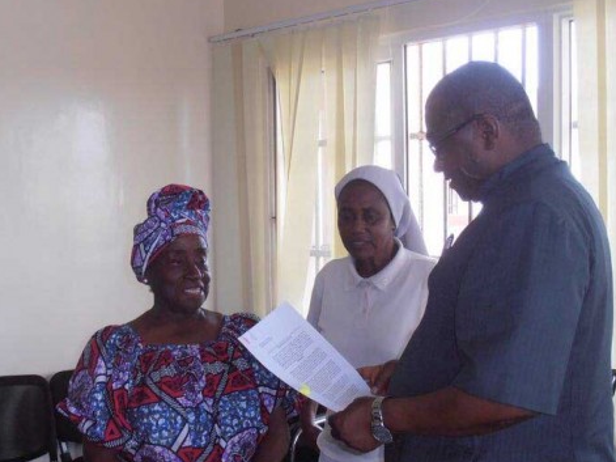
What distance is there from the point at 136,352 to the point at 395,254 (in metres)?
1.12

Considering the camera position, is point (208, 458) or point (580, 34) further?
point (580, 34)

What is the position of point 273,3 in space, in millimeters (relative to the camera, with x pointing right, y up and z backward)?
(-189, 1260, -5101)

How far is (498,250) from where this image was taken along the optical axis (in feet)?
5.18

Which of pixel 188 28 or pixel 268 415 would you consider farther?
pixel 188 28

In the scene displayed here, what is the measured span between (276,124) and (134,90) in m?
0.80

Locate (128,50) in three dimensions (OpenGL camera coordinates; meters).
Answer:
(-0.98, 0.98, -5.00)

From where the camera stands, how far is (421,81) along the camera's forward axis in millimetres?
4391

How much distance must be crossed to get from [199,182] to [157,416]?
11.2ft

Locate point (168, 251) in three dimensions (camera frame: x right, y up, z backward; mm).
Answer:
(-331, -50, -2149)

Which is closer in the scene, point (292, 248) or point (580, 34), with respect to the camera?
point (580, 34)

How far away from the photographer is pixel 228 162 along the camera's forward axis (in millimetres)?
5296

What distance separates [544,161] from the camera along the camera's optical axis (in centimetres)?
170

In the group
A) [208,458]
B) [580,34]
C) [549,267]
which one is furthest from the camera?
[580,34]

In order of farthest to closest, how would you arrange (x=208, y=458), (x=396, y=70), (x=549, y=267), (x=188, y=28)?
(x=188, y=28), (x=396, y=70), (x=208, y=458), (x=549, y=267)

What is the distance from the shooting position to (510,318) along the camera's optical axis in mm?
1521

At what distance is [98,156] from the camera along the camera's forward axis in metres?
4.89

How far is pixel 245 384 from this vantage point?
2131 mm

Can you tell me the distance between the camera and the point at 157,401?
6.67 ft

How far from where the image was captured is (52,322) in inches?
184

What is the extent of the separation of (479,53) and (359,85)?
605 millimetres

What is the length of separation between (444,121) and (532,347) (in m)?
0.47

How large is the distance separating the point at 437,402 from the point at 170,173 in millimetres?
3794
